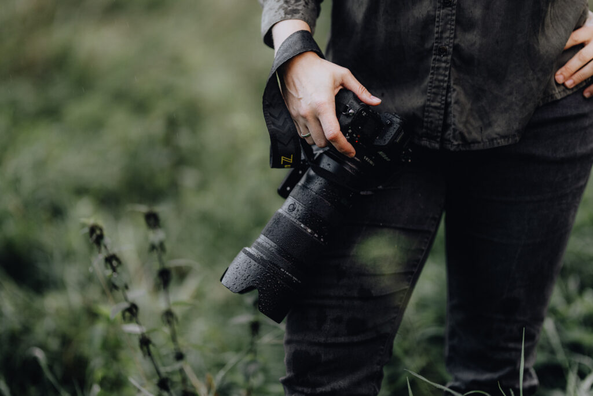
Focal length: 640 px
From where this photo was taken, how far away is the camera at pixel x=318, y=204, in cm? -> I'd say 71.0cm.
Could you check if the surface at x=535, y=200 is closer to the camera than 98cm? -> Yes
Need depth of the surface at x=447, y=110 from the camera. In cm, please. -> Roughly 73.5cm.
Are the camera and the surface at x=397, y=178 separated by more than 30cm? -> Yes
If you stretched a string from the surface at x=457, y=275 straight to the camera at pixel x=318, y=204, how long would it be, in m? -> Just about 0.248m.
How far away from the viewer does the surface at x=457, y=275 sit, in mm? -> About 842mm from the camera.
